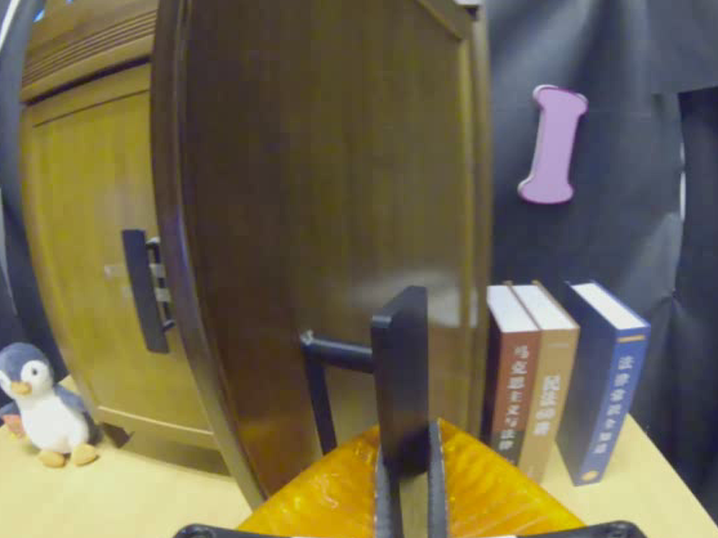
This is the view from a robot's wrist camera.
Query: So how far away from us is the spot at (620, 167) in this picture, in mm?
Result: 808 mm
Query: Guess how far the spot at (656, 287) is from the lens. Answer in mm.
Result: 864 mm
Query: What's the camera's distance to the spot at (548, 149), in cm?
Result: 81.5 cm
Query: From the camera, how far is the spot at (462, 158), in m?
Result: 0.304 m
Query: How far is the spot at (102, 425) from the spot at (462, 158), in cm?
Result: 68.8 cm
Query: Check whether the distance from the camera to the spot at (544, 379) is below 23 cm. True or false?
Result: false
